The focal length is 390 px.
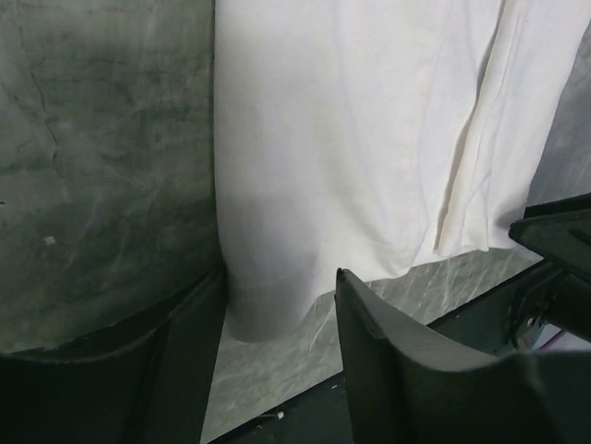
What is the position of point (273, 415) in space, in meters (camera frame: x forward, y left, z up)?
(0.206, 0.012, -0.105)

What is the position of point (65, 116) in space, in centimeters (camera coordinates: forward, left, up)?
(10.2, 6.2, 2.8)

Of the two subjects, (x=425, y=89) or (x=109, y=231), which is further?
(x=425, y=89)

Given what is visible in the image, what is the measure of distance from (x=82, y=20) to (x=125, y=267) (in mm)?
73

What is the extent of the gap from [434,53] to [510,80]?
0.232 feet

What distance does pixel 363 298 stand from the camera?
108 millimetres

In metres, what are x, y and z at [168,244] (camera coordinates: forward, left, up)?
(0.134, 0.044, -0.008)

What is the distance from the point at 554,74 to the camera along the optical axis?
0.26 meters

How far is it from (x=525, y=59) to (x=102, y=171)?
0.25 meters

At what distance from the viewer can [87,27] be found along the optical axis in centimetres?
9.9

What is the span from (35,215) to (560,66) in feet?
1.02

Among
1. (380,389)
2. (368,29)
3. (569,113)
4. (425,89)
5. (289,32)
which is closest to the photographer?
(380,389)

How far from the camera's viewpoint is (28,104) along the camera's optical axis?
0.10 meters

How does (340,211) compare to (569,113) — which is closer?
(340,211)

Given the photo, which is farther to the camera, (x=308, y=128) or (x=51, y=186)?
(x=308, y=128)

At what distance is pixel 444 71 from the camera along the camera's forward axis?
7.79 inches

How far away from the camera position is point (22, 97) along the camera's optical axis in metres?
0.10

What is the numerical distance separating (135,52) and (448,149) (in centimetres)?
17.6

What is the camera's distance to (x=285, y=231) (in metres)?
0.15

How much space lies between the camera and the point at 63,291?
0.383 feet

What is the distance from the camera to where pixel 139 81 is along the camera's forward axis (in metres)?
0.11

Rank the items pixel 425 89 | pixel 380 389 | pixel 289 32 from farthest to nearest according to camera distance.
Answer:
pixel 425 89 > pixel 289 32 > pixel 380 389

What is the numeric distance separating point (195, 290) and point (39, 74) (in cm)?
7.0
